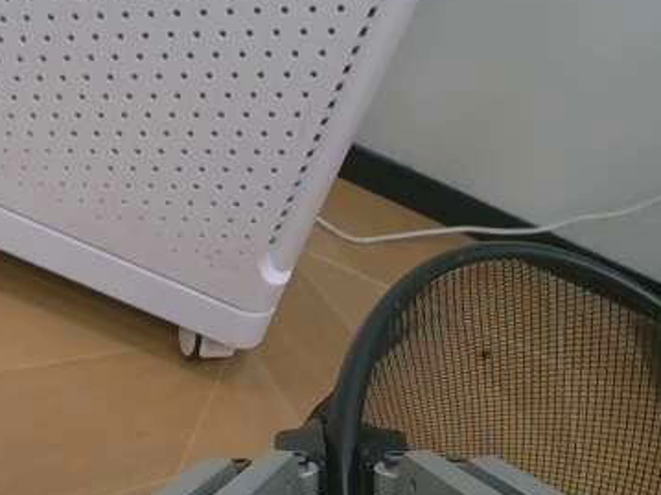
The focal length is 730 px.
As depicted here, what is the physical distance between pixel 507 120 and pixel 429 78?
0.414 ft

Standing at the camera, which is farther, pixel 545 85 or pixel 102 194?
pixel 545 85

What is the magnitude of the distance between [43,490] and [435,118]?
75.1 cm

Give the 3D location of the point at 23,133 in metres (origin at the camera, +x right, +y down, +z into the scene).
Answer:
(-0.242, -0.090, 0.564)

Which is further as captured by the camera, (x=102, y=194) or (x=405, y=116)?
(x=405, y=116)

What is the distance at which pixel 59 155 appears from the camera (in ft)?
1.868

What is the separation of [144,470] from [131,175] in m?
0.237

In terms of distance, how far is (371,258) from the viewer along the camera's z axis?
3.211ft

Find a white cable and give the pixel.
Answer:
(593, 212)

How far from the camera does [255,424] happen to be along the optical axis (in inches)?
26.06

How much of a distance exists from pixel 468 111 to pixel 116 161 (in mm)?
622

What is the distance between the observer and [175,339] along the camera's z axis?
2.324 feet

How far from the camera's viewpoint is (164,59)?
1.704 feet

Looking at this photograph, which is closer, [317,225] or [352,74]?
[352,74]

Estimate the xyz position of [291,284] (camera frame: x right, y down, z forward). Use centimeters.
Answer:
(-4.7, 4.4, 86.0)

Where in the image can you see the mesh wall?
[575,414]

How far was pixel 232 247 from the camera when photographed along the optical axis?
0.591 m

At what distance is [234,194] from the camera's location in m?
0.566

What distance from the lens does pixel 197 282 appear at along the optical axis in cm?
61.3
